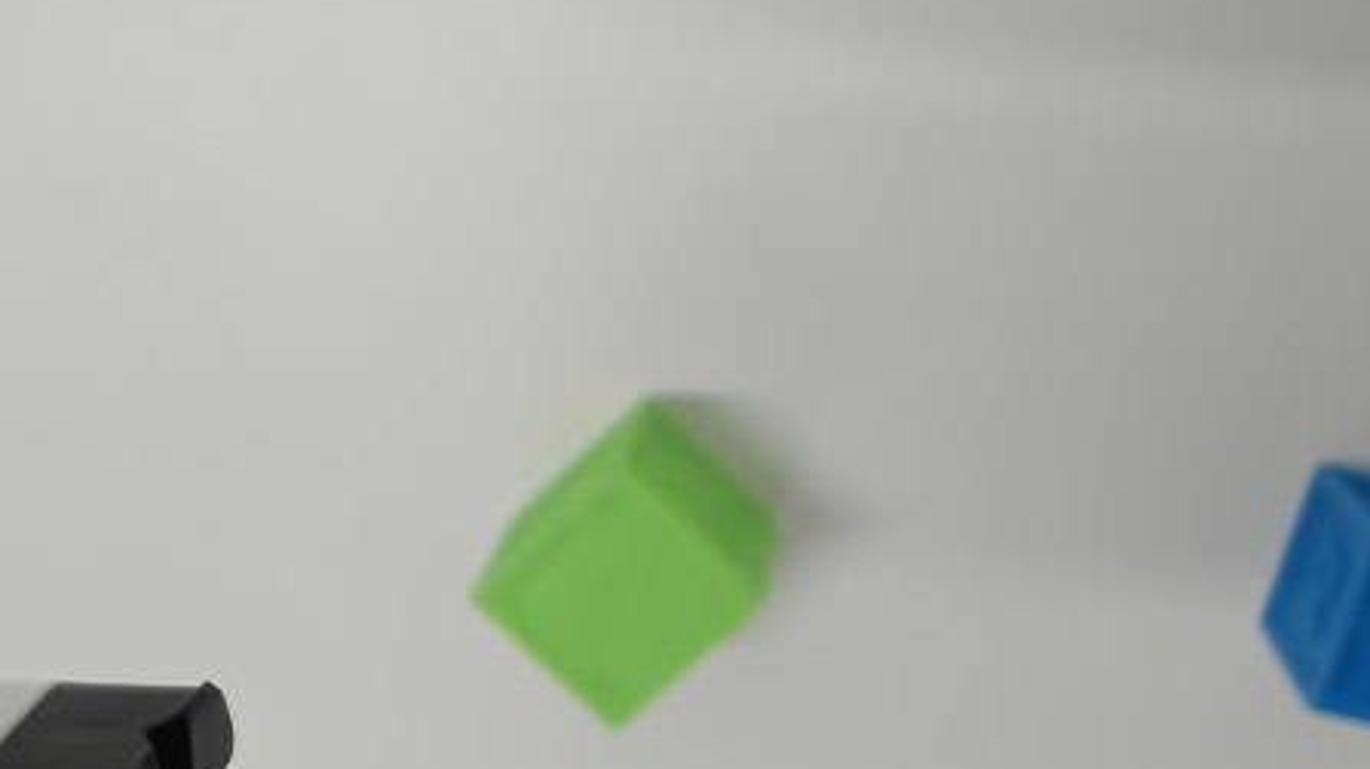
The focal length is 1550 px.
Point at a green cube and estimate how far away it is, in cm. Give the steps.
Pixel: (629, 568)
Edge pixels: (541, 658), (727, 471)
Span in the image = sqrt((727 - 541)^2 + (658 - 471)^2) = 264 px
Physical span: about 7.3 cm
Distance = focal length * physical span / span in the image = 1550 * 7.3 / 264 = 42.9 cm
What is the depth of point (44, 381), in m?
0.440
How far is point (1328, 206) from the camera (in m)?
0.433
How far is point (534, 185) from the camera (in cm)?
42.8
